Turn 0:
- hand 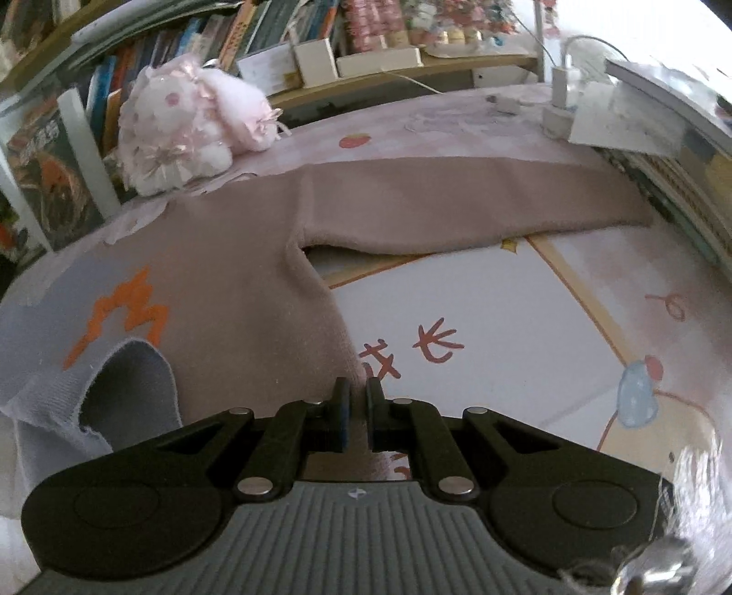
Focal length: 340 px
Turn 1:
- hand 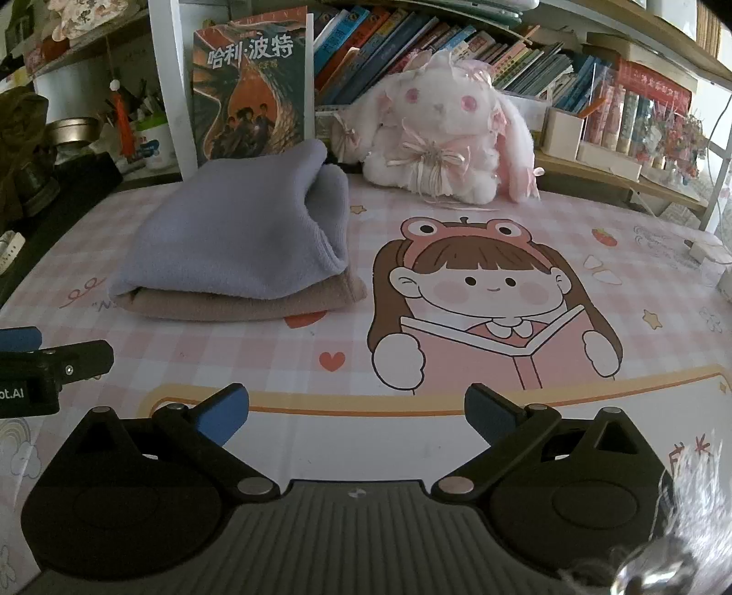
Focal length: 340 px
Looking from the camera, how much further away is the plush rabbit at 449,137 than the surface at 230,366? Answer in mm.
107 millimetres.

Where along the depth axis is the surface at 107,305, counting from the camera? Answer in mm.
255 millimetres.

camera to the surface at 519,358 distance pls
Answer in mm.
208 millimetres.

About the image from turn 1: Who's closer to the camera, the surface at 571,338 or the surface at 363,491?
The surface at 363,491.

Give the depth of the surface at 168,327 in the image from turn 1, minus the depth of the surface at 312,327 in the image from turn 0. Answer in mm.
65 millimetres.

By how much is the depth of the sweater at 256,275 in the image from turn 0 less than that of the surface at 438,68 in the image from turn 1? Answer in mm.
85 millimetres.

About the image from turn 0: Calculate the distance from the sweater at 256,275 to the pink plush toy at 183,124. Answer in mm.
267 millimetres.

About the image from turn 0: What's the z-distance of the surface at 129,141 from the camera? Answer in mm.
342 millimetres.

